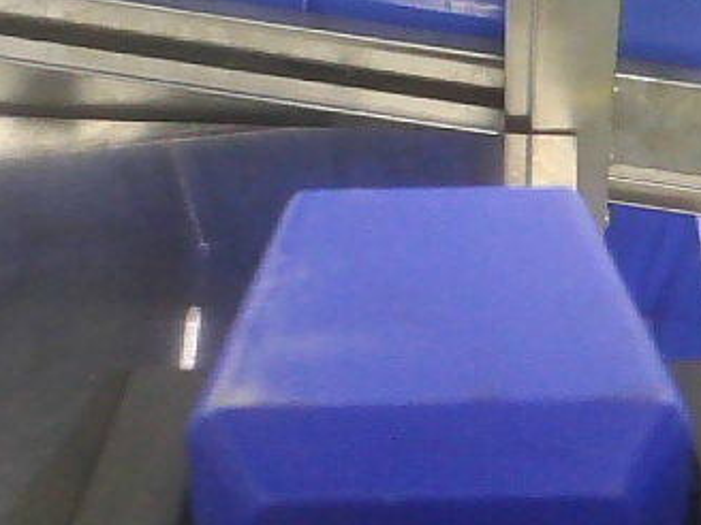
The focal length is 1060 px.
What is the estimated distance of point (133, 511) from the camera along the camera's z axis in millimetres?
90

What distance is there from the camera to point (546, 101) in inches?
23.83

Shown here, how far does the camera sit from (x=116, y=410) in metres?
0.10

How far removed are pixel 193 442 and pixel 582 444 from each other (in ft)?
0.10

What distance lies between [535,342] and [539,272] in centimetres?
1.2

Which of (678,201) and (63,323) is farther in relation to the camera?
(678,201)

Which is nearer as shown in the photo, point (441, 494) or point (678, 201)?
point (441, 494)

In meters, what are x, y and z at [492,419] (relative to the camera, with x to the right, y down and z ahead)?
(0.011, 0.012, 0.081)

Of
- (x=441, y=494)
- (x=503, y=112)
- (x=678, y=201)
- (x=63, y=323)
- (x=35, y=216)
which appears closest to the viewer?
(x=441, y=494)

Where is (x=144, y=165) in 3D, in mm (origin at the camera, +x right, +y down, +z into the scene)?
(-118, -57, 616)

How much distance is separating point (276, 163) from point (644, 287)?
713mm

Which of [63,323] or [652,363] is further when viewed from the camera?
[63,323]

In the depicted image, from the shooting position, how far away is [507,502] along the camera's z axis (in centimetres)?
7.9

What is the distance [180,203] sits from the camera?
587mm

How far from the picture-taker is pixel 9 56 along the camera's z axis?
25.86 inches

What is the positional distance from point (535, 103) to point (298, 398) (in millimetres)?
547

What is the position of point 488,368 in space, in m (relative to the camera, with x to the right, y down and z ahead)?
(0.011, 0.008, 0.085)

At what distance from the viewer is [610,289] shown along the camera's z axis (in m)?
0.10

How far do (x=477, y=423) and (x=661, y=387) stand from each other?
0.60 inches

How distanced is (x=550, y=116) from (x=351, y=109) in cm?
12.3

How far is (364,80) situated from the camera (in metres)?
0.67

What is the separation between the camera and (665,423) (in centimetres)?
8.2

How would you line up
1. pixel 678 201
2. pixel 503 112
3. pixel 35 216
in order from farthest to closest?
pixel 678 201 > pixel 503 112 > pixel 35 216
